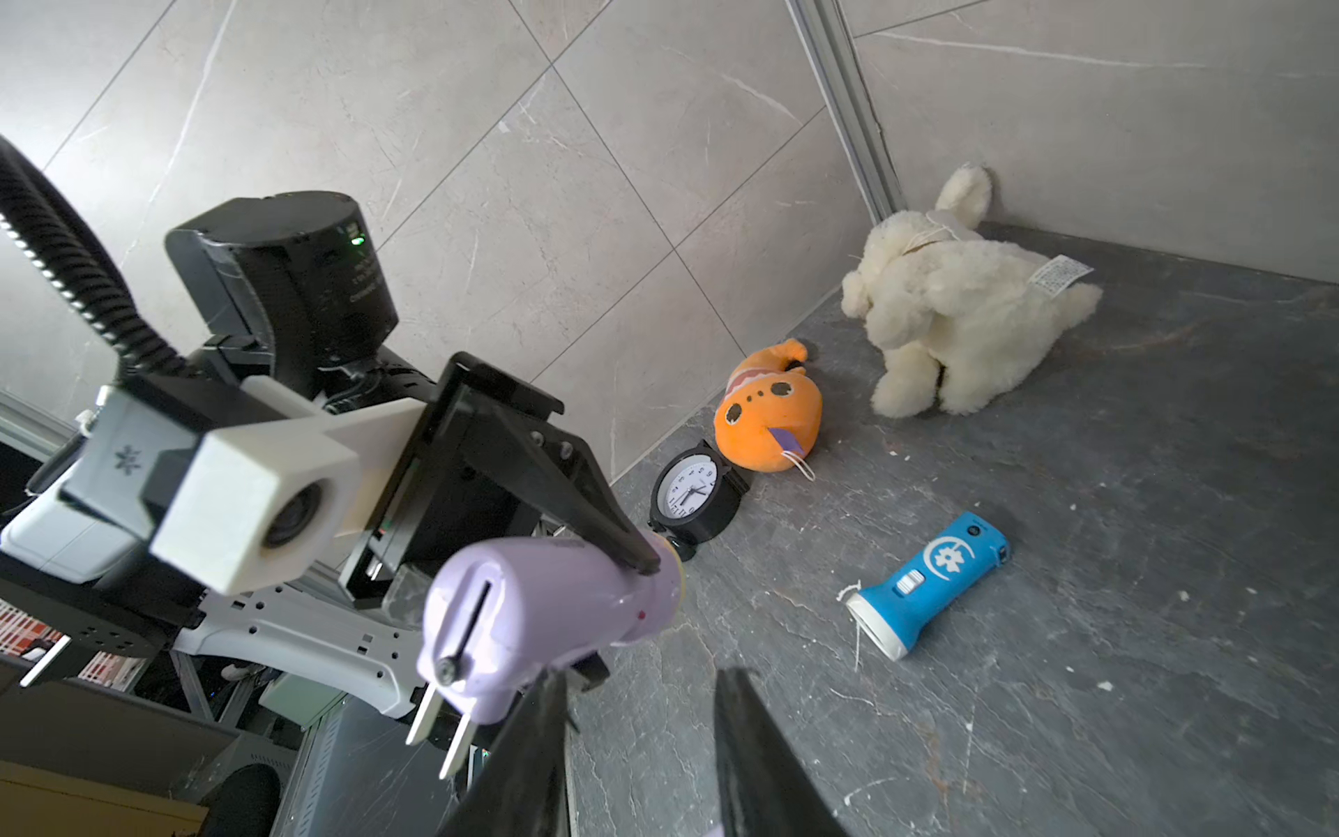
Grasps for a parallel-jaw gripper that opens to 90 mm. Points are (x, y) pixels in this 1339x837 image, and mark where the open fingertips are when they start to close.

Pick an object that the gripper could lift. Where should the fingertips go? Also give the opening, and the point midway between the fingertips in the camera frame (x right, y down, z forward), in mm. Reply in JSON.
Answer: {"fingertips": [[898, 560], [965, 633]], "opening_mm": 67, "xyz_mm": [214, 123, 352]}

